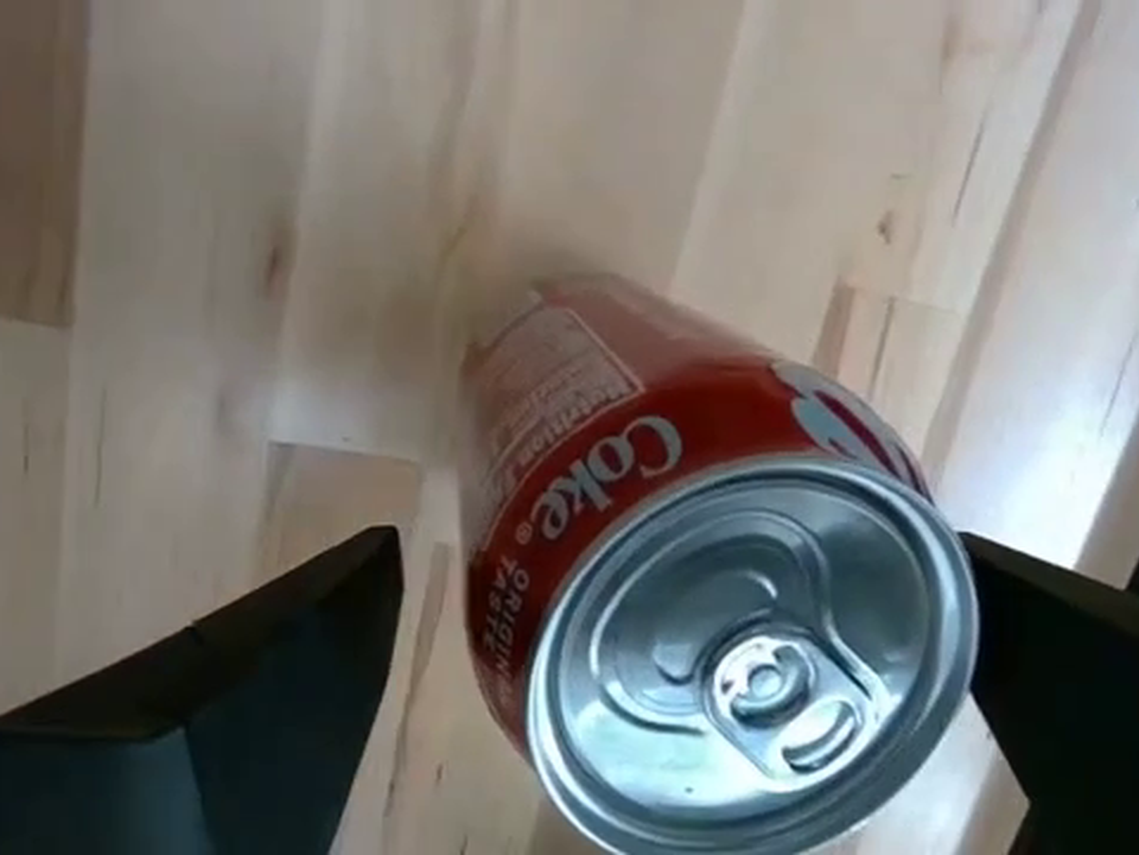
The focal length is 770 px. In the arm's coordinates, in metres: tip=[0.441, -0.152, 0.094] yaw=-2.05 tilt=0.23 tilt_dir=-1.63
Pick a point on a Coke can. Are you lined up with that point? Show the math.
Coke can: pixel (708, 609)
Spot straight below the gripper: (689, 558)
Error right in the image ≈ -0.005 m, ignoring height (the point only appears right of the landing spot because of the viewpoint)
Error up in the image ≈ 0.005 m, ignoring height (the point only appears below the landing spot because of the viewpoint)
Image right, in the arm's axes = (cos(yaw), sin(yaw)) = (cos(-2.05), sin(-2.05)) = (-0.461, -0.887)
Image up, in the arm's axes = (-sin(yaw), cos(yaw)) = (0.887, -0.461)
Move = error right * image right + error up * image up = -0.005 * (-0.461, -0.887) + 0.005 * (0.887, -0.461) = (0.007, 0.002) m
Target = tip + move = (0.441, -0.152) + (0.007, 0.002) = (0.448, -0.150) m
Distance to move = sqrt(0.007^2 + 0.002^2) = 0.007 m
Lined up (within 0.02 m)? 0.007 < 0.02, so yes
